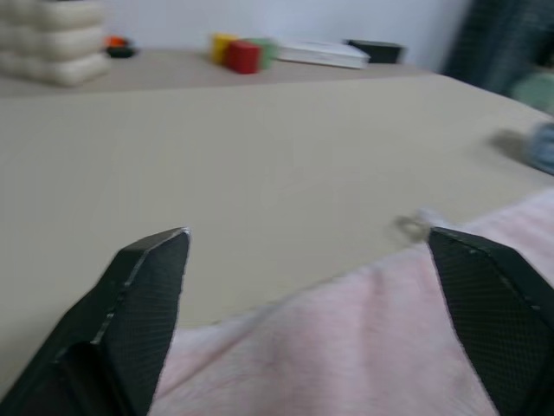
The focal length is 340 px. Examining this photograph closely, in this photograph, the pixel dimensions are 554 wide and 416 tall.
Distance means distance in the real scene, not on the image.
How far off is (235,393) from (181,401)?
0.77 inches

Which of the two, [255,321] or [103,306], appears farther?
[255,321]

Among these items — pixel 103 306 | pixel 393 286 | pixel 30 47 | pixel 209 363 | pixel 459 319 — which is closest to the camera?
pixel 103 306

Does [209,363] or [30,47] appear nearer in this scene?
[209,363]

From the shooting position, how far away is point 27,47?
356 mm

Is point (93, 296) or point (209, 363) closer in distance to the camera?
point (93, 296)

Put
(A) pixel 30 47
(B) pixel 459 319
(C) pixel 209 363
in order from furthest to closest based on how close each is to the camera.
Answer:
1. (A) pixel 30 47
2. (C) pixel 209 363
3. (B) pixel 459 319

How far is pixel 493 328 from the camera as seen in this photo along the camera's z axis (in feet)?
0.236

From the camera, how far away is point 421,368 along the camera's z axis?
0.496 ft

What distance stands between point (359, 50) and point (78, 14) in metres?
0.586

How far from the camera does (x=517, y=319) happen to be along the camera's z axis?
0.065 metres

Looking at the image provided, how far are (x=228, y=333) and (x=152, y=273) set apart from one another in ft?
0.268

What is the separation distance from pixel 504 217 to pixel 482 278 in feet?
0.785

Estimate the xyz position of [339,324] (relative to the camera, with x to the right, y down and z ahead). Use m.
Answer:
(0.030, 0.054, 0.163)

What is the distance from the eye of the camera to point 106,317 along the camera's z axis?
0.198 feet

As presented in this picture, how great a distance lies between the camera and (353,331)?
0.161m

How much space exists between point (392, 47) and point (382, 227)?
0.715 meters

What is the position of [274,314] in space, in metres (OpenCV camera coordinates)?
(-0.001, 0.049, 0.161)

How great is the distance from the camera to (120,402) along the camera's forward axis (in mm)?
63

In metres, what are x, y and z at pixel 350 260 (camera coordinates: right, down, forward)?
(0.043, 0.030, 0.204)

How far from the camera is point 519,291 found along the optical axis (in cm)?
6.5

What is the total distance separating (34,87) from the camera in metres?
0.354

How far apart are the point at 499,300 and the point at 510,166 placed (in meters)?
0.405
